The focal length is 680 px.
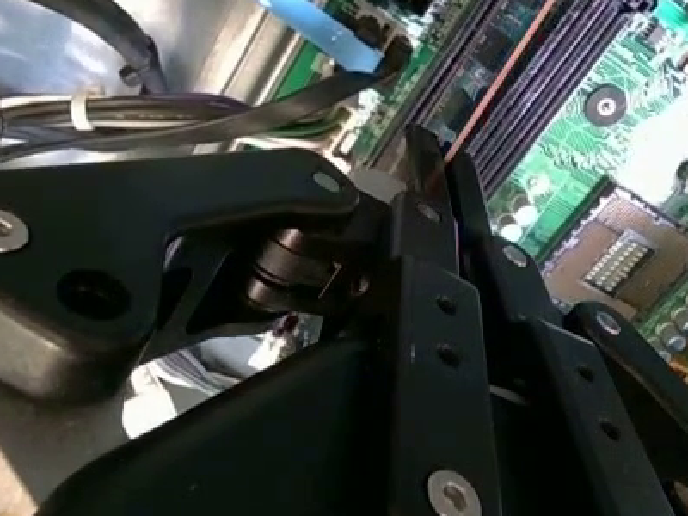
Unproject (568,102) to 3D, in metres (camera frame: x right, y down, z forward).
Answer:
(0.063, -0.043, 0.183)

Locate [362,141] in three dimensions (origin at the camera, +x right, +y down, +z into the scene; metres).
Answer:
(0.005, -0.033, 0.189)

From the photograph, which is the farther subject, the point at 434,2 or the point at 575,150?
the point at 575,150

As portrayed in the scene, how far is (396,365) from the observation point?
0.258 ft

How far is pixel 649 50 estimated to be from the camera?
0.174 m

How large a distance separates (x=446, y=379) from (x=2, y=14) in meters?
0.174

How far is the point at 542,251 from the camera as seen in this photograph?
0.692 feet

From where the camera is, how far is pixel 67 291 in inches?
2.83

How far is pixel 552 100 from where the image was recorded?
18.0 centimetres

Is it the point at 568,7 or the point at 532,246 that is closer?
the point at 568,7

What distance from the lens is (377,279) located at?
10.3cm

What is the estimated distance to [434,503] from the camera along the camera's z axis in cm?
6.4

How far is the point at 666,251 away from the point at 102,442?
18.8cm

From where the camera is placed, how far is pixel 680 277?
213mm

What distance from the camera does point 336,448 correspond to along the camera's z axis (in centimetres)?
7.3

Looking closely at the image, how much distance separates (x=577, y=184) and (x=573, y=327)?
3.75 inches

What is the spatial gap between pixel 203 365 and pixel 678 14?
180 millimetres

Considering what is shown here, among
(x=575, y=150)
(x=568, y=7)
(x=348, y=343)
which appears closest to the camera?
(x=348, y=343)

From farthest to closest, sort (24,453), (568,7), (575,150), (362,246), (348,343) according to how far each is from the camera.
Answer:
1. (575,150)
2. (568,7)
3. (362,246)
4. (348,343)
5. (24,453)

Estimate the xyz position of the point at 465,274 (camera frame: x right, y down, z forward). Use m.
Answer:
(0.022, 0.003, 0.122)

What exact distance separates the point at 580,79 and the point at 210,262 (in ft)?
0.400

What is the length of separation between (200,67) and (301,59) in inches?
1.28

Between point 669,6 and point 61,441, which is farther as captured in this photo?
point 669,6
